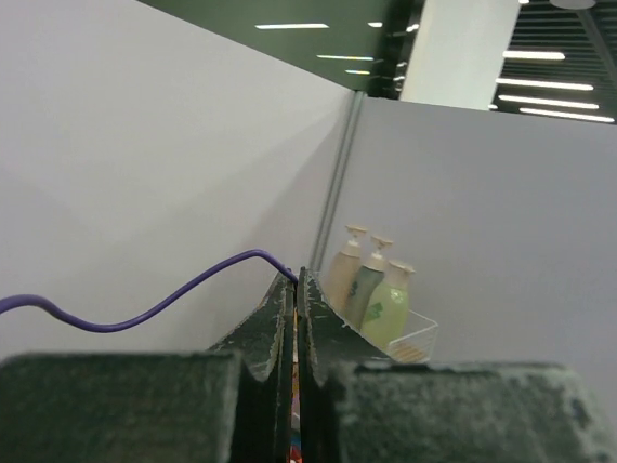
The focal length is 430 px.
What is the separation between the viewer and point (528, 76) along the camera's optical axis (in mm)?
3711

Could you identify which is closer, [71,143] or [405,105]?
[71,143]

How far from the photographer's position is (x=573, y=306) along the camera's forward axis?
783mm

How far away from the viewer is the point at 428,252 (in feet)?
3.195

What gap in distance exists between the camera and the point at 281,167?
1024 mm

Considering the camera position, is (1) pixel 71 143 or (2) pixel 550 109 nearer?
(1) pixel 71 143

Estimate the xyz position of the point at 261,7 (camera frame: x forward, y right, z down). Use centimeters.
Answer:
(107.3, -12.1, -57.6)

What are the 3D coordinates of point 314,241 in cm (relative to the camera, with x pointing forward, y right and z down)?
(119.4, 1.6, 2.8)

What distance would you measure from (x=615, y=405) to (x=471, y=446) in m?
0.921

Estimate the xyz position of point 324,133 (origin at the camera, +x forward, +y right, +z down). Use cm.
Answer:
(109.4, 4.0, -25.3)

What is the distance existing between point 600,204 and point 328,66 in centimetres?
84.4

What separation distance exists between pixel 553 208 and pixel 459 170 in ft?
0.667

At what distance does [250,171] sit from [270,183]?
69 millimetres

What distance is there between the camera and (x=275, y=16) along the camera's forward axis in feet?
3.639

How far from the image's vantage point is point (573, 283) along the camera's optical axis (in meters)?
0.784

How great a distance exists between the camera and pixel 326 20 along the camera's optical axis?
122.9 cm

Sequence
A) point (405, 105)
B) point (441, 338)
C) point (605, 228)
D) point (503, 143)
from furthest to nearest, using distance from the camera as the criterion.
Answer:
point (405, 105), point (441, 338), point (503, 143), point (605, 228)

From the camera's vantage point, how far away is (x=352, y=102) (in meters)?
1.130

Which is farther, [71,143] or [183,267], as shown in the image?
[183,267]

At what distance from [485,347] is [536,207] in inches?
11.99

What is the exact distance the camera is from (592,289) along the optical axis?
764 millimetres

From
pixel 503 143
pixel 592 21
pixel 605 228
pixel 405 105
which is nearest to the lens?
pixel 605 228

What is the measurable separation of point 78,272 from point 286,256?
52.1cm
